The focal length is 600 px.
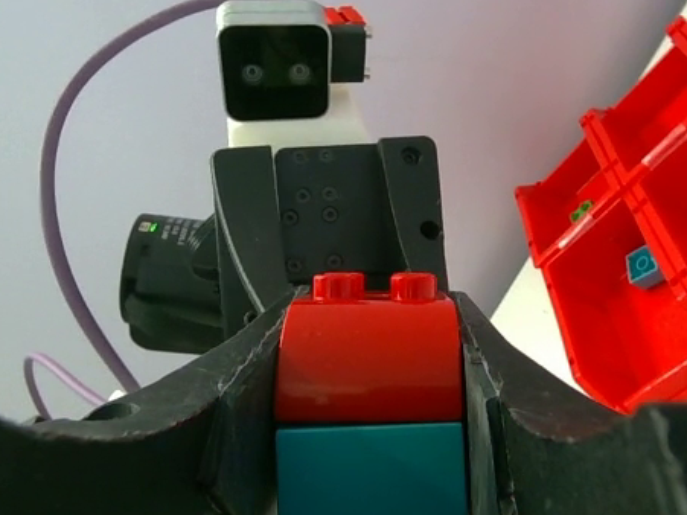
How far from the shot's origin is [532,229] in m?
0.618

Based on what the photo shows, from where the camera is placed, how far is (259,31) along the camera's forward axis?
0.219 metres

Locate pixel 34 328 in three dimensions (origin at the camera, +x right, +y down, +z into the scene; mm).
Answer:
(-357, 81, 732)

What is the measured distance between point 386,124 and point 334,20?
47.8cm

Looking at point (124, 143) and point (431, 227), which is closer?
point (431, 227)

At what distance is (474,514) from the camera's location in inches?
3.74

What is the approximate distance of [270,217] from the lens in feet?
0.669

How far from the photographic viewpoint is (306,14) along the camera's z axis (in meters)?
0.223

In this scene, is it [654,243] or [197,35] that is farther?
[197,35]

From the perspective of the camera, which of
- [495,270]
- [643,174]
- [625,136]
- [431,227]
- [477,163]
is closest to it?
[431,227]

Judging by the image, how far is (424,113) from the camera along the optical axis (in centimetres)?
70.3

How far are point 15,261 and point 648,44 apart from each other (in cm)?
79.9

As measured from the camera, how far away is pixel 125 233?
0.710 meters

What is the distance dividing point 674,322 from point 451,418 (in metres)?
0.488

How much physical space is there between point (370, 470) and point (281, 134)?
169mm

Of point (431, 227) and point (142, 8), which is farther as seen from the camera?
point (142, 8)

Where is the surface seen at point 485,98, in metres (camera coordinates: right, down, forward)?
(0.172, -0.194, 0.708)

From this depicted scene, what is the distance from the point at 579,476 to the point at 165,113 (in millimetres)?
681

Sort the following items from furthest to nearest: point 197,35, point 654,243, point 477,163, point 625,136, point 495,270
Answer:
point 495,270
point 477,163
point 197,35
point 625,136
point 654,243

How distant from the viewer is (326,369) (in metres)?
0.104

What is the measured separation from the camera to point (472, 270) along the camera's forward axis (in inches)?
31.04

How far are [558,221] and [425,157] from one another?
0.484 meters

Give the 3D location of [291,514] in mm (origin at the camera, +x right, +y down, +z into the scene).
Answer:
(-8, 42, 102)
